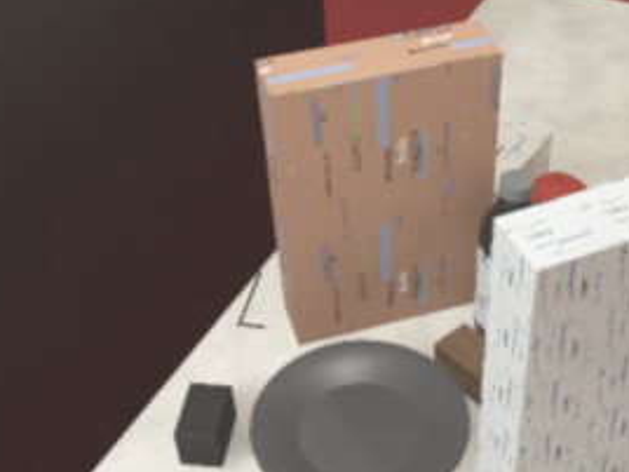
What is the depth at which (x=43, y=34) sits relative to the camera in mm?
1158

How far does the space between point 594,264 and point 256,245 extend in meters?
1.169

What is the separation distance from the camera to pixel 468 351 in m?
0.912

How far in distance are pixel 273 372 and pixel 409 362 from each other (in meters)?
0.129

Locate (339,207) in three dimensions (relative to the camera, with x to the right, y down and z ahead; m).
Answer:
(0.022, -0.024, 0.887)

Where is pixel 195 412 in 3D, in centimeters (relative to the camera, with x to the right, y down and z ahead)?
(-10.1, 15.1, 87.6)

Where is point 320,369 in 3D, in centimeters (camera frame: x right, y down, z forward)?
(0.6, 12.5, 94.5)

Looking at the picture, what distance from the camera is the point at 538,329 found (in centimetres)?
64.8

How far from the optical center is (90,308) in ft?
4.533

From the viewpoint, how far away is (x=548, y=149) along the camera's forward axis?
1.111 m

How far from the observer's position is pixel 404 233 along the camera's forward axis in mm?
927

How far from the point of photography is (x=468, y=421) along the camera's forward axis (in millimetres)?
880

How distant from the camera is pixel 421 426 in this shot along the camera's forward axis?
0.897 meters

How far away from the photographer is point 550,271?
615 mm
